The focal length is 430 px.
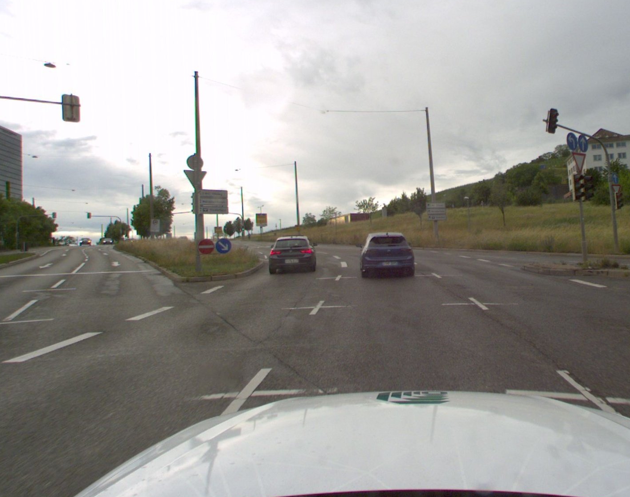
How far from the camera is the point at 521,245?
24.1 metres

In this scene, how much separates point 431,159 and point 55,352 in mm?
32832

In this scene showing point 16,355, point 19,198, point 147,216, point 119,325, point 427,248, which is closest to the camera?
point 16,355

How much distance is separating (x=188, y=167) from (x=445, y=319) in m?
13.3

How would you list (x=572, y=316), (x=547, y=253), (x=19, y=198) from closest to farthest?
(x=572, y=316), (x=547, y=253), (x=19, y=198)

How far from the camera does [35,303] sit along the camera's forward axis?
39.9 feet

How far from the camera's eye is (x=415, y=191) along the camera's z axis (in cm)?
5407

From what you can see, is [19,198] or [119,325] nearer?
[119,325]

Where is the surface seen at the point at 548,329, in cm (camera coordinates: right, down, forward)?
(341, 118, 580)

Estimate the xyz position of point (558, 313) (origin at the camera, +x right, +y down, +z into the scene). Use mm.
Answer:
(4092, 1099, 6641)

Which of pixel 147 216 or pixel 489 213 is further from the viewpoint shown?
pixel 147 216

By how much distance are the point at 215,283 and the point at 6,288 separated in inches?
240

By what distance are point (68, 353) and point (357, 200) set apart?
5955 centimetres

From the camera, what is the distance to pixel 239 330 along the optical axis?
7590mm

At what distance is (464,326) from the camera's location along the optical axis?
6.41 m

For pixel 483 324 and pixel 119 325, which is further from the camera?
pixel 119 325

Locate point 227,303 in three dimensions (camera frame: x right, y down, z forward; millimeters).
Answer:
(-1849, 1217, 10590)

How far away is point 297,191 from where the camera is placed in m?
66.5

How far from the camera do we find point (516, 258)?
790 inches

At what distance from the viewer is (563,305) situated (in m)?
7.36

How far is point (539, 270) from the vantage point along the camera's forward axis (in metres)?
12.7

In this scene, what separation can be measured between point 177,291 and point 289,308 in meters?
5.24

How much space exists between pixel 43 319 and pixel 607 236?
24007 mm
